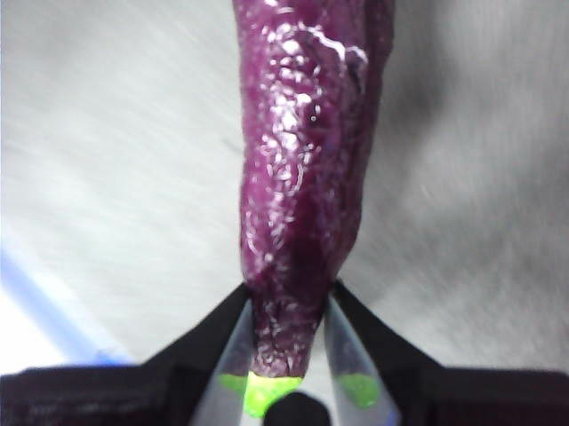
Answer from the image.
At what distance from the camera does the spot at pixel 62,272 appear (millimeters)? 186 mm.
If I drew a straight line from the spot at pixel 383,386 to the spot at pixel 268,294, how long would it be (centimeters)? 4.3 cm.
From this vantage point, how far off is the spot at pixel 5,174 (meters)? 0.184 m.
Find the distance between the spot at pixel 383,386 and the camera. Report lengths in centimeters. 7.5 cm.
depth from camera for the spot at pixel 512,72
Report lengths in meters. 0.138 m.
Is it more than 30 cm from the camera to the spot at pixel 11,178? No.
